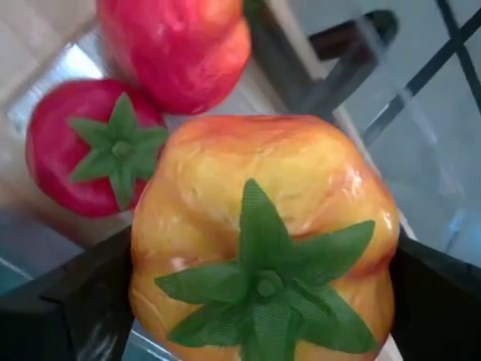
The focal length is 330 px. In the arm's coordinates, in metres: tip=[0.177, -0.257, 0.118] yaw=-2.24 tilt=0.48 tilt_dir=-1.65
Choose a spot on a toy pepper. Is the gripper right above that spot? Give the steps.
Toy pepper: pixel (267, 230)
Where the gripper would land: (255, 238)
Gap right in the image ~ -0.015 m (measured parallel to the ground, though from here the point appears right of the landing spot)
Gap up in the image ~ 0.012 m
Image right, in the arm's axes = (cos(yaw), sin(yaw)) = (cos(-2.24), sin(-2.24)) = (-0.620, -0.784)
Image up, in the arm's axes = (-sin(yaw), cos(yaw)) = (0.784, -0.620)
Move = gap right * image right + gap up * image up = -0.015 * (-0.620, -0.784) + 0.012 * (0.784, -0.620) = (0.019, 0.004) m
New position = tip + move = (0.177, -0.257) + (0.019, 0.004) = (0.196, -0.253) m
Distance to move = sqrt(0.019**2 + 0.004**2) = 0.019 m
Lined up (within 0.02 m)? 0.019 < 0.02, so yes
